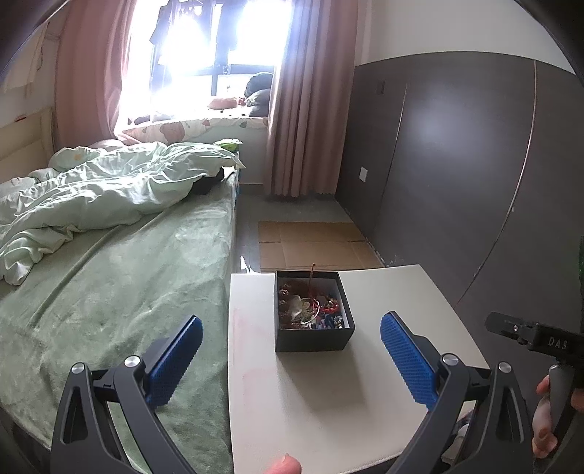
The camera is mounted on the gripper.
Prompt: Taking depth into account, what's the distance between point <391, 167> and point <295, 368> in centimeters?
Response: 118 cm.

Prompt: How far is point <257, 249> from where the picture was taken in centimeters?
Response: 126 cm.

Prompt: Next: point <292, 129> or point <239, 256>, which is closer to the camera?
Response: Point <239, 256>.

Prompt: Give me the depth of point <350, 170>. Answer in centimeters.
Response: 160 cm.

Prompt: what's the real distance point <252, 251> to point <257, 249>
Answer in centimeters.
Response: 3 cm.

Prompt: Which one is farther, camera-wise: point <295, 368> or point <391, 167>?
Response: Point <391, 167>.

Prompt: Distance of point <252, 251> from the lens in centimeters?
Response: 124 cm.

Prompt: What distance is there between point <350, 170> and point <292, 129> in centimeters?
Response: 54 cm.

